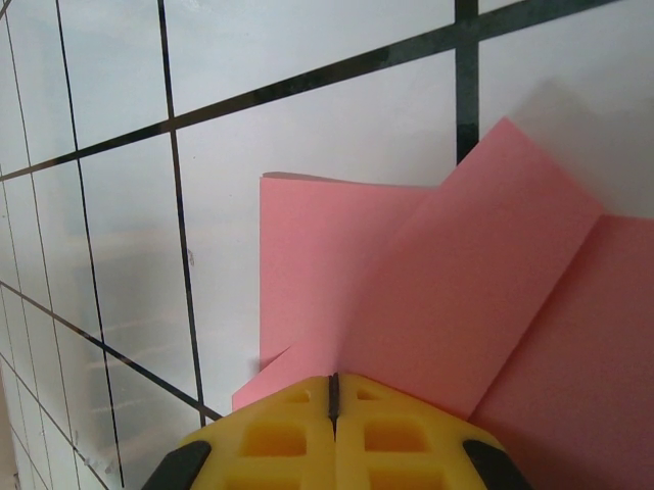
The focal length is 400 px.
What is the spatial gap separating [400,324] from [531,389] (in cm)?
2.5

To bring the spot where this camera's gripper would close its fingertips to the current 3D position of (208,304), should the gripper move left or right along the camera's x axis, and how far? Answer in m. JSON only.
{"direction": "left", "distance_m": 0.040}

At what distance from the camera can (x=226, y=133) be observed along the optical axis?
11.2 cm

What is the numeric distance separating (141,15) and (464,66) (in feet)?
0.397

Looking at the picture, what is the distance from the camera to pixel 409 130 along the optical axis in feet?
0.242

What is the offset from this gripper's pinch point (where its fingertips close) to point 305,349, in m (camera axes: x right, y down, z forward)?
(-0.007, -0.010, 0.007)

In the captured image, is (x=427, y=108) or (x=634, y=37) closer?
(x=634, y=37)

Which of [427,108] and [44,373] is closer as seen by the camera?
[427,108]

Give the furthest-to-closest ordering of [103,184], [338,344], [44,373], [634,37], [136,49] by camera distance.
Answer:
1. [44,373]
2. [103,184]
3. [136,49]
4. [338,344]
5. [634,37]

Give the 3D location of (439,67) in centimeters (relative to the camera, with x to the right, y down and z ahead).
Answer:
(1.9, -3.1, 6.8)

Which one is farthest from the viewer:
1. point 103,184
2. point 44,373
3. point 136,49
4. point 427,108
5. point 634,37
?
point 44,373

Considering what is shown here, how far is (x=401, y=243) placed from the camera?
7.7cm

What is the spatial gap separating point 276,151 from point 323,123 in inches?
0.66

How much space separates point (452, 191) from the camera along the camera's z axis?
0.068 metres

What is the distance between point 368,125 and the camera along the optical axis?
0.080m

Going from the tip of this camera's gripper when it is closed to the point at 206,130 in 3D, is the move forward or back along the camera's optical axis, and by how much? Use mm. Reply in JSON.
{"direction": "forward", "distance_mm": 25}

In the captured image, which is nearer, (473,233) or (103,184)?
(473,233)

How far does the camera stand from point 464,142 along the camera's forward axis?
0.221ft

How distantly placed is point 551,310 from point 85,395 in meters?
0.280

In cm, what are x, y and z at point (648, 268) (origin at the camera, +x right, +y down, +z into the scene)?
(4.3, 0.3, 5.3)

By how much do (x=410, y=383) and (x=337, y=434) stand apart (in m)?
0.021

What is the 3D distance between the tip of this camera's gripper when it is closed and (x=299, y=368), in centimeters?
1.3

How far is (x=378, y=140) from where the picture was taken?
0.079 meters

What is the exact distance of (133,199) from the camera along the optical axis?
16.0 centimetres

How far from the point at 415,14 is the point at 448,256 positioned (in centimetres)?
4.3

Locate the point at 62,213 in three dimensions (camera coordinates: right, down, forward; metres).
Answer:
(-0.151, -0.020, 0.230)

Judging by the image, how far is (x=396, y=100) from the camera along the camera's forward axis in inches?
2.94
